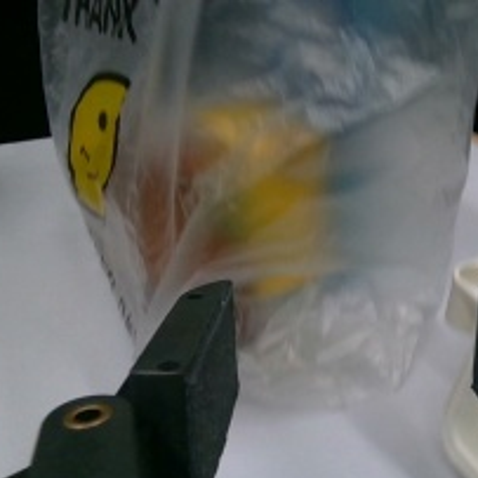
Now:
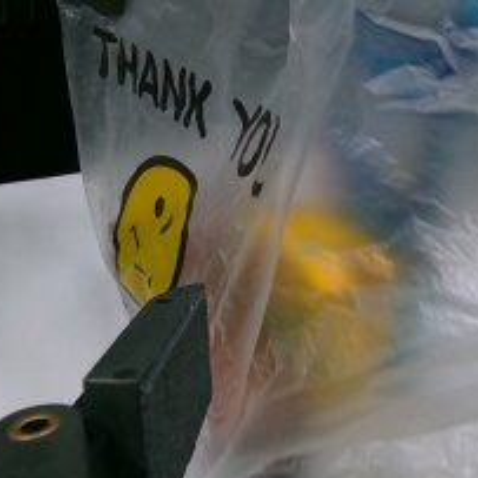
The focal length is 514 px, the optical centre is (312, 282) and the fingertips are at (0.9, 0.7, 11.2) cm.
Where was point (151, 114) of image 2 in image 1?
[95, 39]
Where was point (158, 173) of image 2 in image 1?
[98, 89]
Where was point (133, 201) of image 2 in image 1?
[78, 123]
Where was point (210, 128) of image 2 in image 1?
[139, 31]
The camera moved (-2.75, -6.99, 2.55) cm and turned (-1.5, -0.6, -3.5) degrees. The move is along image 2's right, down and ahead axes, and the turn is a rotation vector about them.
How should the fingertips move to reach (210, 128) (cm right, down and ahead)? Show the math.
Match in image 1: (139, 31)
Lens distortion: small
Without the rotation = (139, 31) rotated by (1.5, 0.6, 3.5) degrees = (159, 5)
Disparity in y = 5 − 128 = -123 px
Pixels from centre = 5 − 282 = -277 px
Depth = (focal length × move down − pixels from centre × move ahead) / disparity = (514 × (-6.99) − (-277) × 2.55) / (-123) = (-3592.86 − (-706.35)) / (-123) = -2886.51 / (-123) = 23.5 cm
Right of the camera = (x − centre x) × depth / focal length = (210 − 312) × 23.5 / 514 = -4.7 cm
Down from the camera = (y − centre y) × depth / focal length = (128 − 282) × 23.5 / 514 = -7.0 cm
Offset = (right, down, depth) − fingertips = (-4.7, -7.0, 23.5) − (0.9, 0.7, 11.2) = (-5.6, -7.7, 12.3) cm
Is that point where the fingertips would close? no
